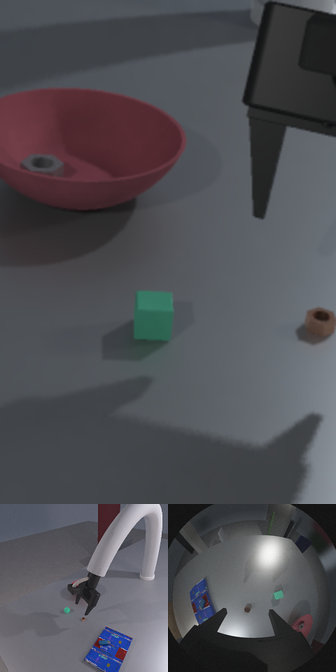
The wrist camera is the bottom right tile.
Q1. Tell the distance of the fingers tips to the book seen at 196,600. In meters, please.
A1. 0.218

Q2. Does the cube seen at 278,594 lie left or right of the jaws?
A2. right

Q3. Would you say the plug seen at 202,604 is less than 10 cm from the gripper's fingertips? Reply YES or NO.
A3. NO

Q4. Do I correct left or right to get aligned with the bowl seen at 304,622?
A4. right

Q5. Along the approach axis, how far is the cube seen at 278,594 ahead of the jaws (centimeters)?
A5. 5.8

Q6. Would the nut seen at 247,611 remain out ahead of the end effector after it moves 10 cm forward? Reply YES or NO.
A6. NO

